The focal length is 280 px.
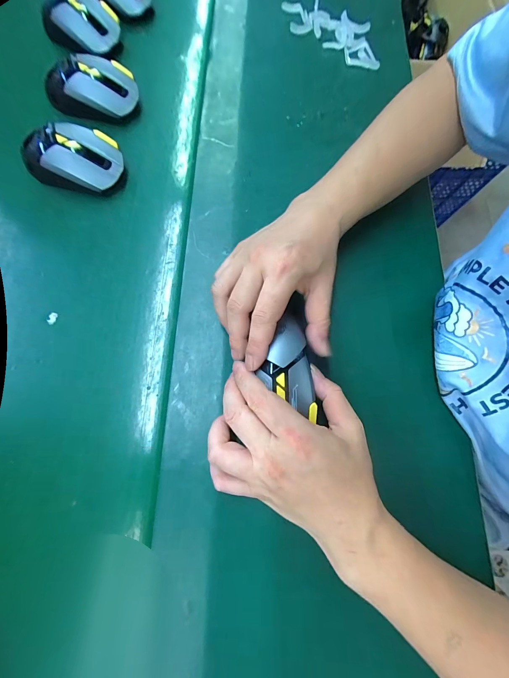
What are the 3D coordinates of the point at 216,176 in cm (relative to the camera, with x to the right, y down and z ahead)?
(-4.5, -19.4, 33.6)

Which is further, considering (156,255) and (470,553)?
(156,255)

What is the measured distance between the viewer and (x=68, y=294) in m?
0.298

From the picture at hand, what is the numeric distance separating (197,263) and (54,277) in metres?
0.154

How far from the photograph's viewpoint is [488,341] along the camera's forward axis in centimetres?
24.9

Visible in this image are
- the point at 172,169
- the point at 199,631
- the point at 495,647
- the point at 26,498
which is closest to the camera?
the point at 495,647

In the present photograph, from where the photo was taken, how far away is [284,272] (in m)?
0.223

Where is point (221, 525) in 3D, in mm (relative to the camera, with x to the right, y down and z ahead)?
(-28, 160, 240)

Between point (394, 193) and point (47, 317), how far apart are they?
38.9 centimetres

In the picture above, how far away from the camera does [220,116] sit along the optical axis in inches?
14.31

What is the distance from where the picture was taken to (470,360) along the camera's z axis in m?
0.259

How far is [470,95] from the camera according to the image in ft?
0.825

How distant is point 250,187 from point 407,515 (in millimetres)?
365

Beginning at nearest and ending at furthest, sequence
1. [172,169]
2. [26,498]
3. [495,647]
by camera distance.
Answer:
[495,647]
[26,498]
[172,169]

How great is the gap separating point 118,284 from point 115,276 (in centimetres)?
1.2

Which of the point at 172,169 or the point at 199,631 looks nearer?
the point at 199,631

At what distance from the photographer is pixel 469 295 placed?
249 mm

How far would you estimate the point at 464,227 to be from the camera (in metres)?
1.127

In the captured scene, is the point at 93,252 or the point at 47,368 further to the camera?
the point at 93,252

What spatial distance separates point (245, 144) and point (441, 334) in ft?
1.038

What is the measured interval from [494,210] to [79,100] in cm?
140.3

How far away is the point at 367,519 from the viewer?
198mm

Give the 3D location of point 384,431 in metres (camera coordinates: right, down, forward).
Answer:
(0.116, 0.083, 0.251)
